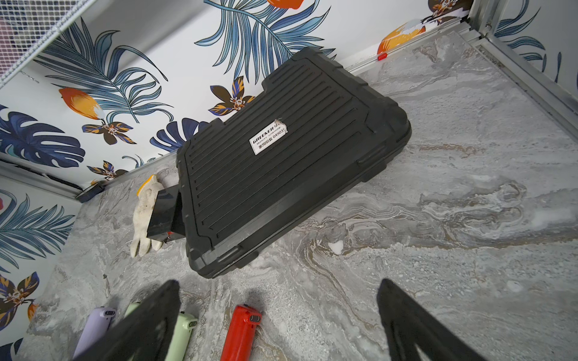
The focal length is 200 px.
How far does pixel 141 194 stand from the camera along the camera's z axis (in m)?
0.540

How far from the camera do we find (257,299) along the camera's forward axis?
0.307 metres

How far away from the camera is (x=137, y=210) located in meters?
0.501

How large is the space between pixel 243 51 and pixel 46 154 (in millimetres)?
677

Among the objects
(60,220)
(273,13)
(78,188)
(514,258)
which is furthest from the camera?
(78,188)

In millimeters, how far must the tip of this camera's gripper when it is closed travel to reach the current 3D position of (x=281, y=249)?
238

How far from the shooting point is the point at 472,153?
270 millimetres

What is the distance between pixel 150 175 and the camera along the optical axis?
23.23 inches

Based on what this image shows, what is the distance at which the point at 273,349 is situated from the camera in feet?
0.883

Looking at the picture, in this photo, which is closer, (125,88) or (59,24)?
(59,24)

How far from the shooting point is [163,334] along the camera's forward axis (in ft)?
0.258

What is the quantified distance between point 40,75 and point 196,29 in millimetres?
349

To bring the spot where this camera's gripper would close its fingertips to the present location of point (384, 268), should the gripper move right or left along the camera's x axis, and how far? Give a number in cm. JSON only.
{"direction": "right", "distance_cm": 13.2}

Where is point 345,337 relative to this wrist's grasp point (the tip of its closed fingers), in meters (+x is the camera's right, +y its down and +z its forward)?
(0.079, 0.130, 0.148)

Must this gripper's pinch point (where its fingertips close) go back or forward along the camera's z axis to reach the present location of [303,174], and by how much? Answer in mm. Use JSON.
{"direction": "forward", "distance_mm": 183}

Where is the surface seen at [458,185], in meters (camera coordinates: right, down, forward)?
(0.232, 0.011, 0.261)

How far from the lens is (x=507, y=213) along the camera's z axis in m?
0.230

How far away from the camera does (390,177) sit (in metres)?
0.301

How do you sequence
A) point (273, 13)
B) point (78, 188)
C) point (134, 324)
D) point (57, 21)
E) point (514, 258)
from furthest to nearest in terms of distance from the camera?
1. point (78, 188)
2. point (273, 13)
3. point (57, 21)
4. point (514, 258)
5. point (134, 324)

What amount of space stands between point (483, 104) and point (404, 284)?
26.5 centimetres

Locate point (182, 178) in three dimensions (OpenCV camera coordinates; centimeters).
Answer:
(-18.7, 0.3, 38.9)

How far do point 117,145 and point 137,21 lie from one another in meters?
0.376

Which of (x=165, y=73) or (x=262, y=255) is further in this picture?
(x=165, y=73)

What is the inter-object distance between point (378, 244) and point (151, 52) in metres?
0.519

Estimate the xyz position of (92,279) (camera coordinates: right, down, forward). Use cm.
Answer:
(-46.0, 23.6, 49.6)

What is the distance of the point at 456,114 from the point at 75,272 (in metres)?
0.906

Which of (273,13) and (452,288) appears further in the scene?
(273,13)
